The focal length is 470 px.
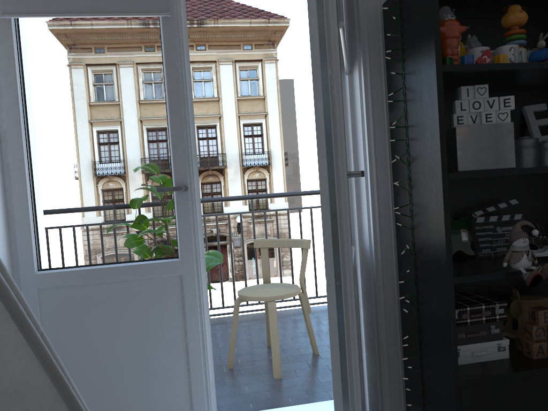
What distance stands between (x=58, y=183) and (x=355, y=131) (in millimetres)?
1094

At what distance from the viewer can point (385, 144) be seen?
5.58 ft

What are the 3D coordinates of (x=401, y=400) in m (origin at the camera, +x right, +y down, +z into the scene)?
(0.47, 0.70, 1.74)

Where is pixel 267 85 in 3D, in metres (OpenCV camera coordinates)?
(-0.34, -6.30, 24.09)

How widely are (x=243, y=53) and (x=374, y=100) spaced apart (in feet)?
77.0

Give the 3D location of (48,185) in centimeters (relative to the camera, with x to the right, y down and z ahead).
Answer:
(-80, -8, 168)

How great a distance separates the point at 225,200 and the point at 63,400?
2924mm

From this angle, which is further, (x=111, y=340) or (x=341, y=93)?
(x=111, y=340)

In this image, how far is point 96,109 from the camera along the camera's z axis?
1696 mm

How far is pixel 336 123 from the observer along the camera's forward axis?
126 cm

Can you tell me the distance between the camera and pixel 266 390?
2437 mm

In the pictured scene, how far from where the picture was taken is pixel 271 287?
2893 mm

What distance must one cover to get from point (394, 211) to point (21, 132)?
1333 millimetres

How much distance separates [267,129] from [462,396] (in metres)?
23.3

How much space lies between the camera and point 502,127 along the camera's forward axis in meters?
1.42

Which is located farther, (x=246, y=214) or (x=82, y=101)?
(x=246, y=214)

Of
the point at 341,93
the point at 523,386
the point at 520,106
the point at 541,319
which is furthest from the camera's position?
the point at 520,106

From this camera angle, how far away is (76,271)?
169 centimetres

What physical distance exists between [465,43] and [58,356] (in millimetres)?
1564

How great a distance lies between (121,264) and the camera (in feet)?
5.65

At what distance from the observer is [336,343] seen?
1.31m

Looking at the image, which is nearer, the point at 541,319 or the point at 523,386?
the point at 523,386

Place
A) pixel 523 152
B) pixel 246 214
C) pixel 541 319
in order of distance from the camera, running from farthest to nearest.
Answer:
pixel 246 214 > pixel 523 152 > pixel 541 319
